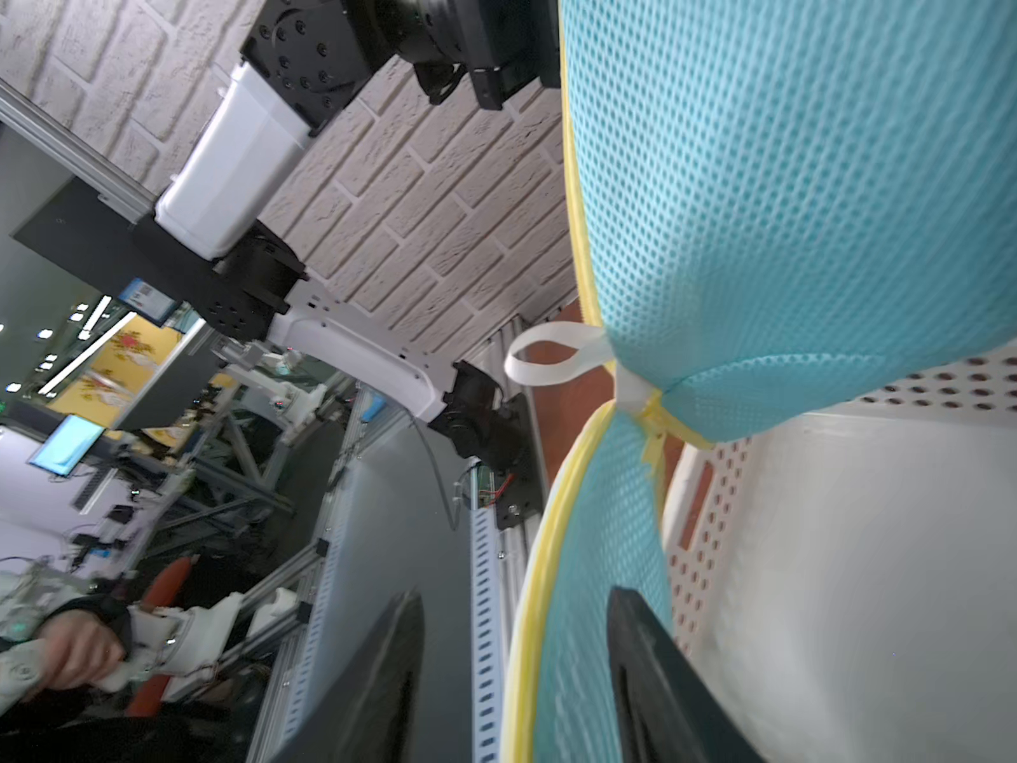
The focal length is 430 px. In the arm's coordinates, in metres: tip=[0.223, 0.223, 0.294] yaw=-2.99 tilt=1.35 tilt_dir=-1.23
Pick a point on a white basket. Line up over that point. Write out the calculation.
White basket: at (910, 552)
Spot straight below the gripper: (536, 626)
Offset right in the picture ≈ 0.085 m
Offset up in the picture ≈ 0.092 m
Picture right, in the arm's axes = (cos(yaw), sin(yaw)) = (cos(-2.99), sin(-2.99)) = (-0.989, -0.151)
Picture up, in the arm's axes = (-sin(yaw), cos(yaw)) = (0.151, -0.989)
Move = offset right × picture right + offset up × picture up = 0.085 × (-0.989, -0.151) + 0.092 × (0.151, -0.989) = (-0.070, -0.104) m
Goal = tip + move = (0.223, 0.223) + (-0.070, -0.104) = (0.153, 0.119) m
Length of the move = √((-0.070)² + (-0.104)²) = 0.125 m
Lined up before the move (within 0.02 m)? 0.125 ≥ 0.02, so no
